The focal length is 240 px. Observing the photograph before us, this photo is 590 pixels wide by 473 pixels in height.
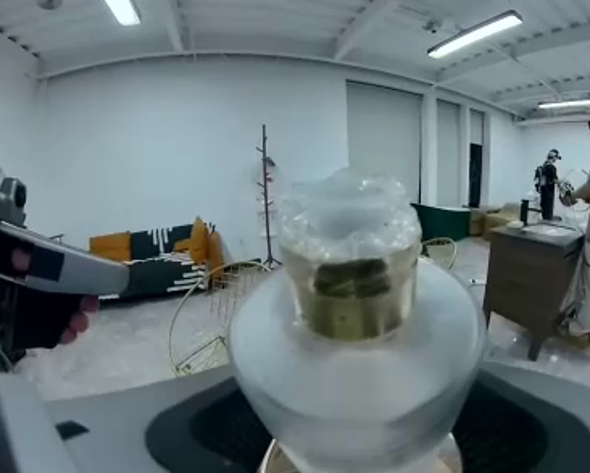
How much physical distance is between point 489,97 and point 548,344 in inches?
187.58

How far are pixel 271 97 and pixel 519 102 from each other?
494.3 centimetres

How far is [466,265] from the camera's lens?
2.401 metres

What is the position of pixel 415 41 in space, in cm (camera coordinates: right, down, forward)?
(136.9, -253.9, 238.1)

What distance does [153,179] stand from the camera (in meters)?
2.914

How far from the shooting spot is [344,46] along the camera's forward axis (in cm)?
247.5

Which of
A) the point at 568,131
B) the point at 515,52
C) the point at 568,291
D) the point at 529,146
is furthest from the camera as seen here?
the point at 529,146

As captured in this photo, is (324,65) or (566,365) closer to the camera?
(566,365)

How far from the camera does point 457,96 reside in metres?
3.534

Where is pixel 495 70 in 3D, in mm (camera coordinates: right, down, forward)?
(2941, -2713, 2549)

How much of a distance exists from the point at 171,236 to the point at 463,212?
4.224m

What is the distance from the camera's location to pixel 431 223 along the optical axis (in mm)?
3157

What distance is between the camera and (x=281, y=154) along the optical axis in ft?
10.283

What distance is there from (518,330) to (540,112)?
5414 mm

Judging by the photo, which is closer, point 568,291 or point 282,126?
point 568,291

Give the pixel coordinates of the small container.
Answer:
(352, 317)

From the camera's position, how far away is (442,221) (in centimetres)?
320.7

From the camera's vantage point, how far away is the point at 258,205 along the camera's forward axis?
319.5 cm
